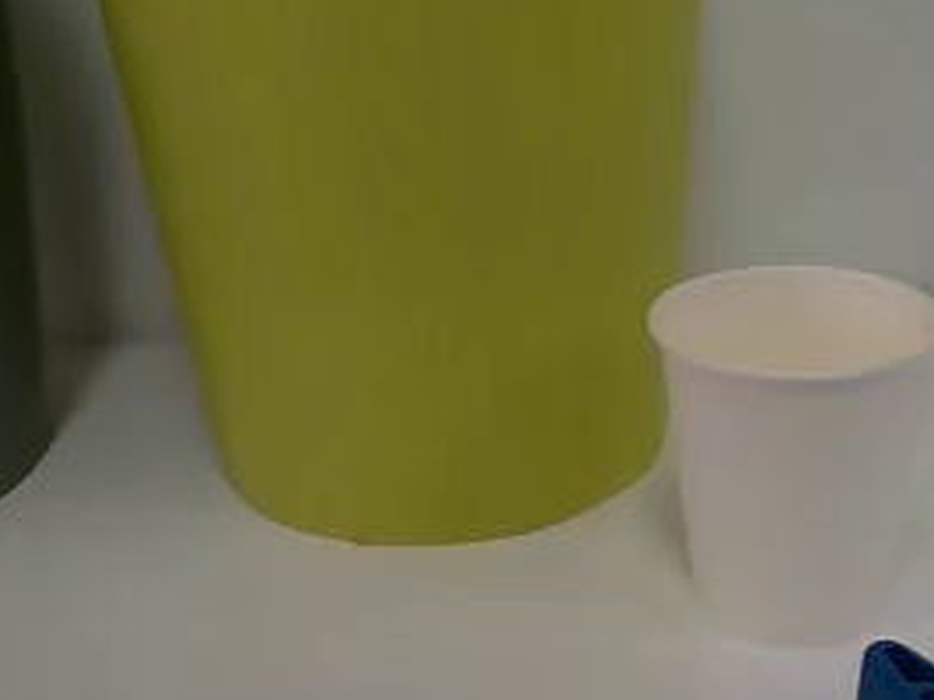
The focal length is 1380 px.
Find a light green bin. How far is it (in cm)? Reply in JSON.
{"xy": [411, 113], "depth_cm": 36.2}
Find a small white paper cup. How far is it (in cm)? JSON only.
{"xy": [795, 432], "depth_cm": 32.4}
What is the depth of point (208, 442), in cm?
50.1
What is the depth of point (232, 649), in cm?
38.0
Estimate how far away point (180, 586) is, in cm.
41.4
